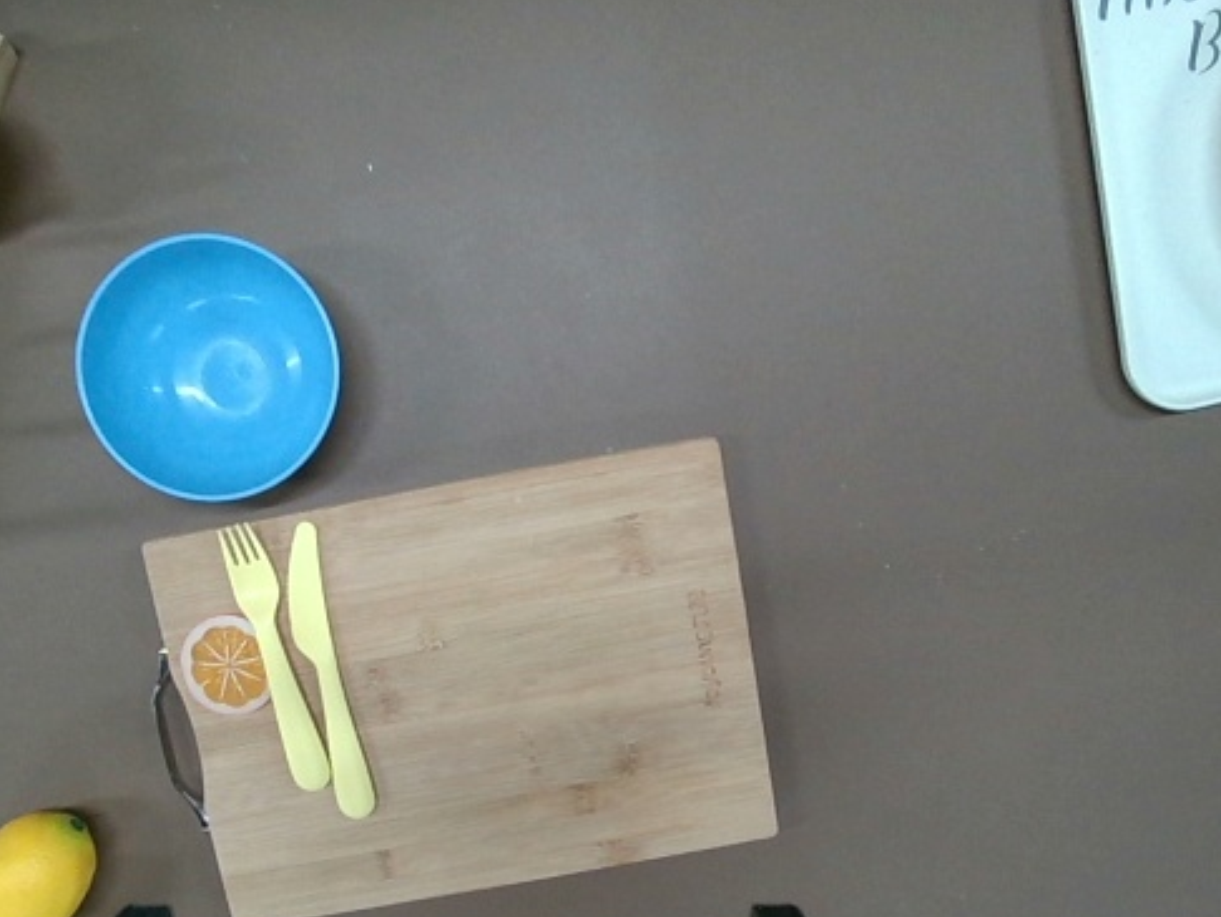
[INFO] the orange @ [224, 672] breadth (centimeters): 4.6
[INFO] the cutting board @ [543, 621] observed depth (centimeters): 55.3
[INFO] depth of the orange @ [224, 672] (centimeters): 55.4
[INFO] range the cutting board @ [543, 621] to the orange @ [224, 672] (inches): 7.2
